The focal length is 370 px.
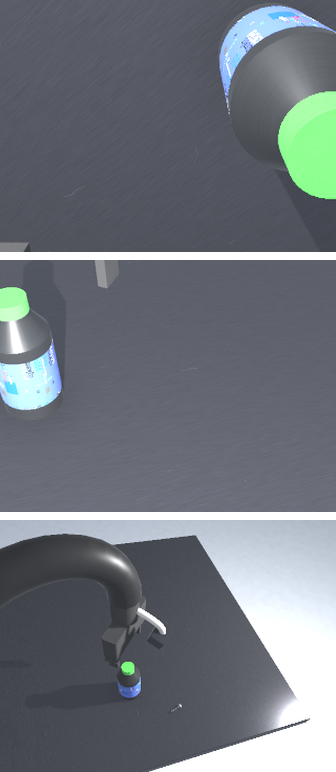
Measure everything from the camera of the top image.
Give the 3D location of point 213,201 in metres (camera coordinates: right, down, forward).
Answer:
(0.032, 0.053, 0.259)

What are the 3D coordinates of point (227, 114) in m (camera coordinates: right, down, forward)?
(0.038, -0.008, 0.230)

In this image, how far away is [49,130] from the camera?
0.243m

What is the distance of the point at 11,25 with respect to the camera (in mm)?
216

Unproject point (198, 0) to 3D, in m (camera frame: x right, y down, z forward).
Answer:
(0.017, -0.069, 0.202)

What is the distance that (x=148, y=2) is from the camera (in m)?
0.205

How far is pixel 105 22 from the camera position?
0.211m

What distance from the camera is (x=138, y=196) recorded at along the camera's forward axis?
26.1 cm

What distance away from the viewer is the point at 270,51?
12.7 cm

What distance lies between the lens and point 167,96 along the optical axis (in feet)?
0.747

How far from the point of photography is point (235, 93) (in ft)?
0.444

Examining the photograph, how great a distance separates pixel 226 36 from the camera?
0.632 feet
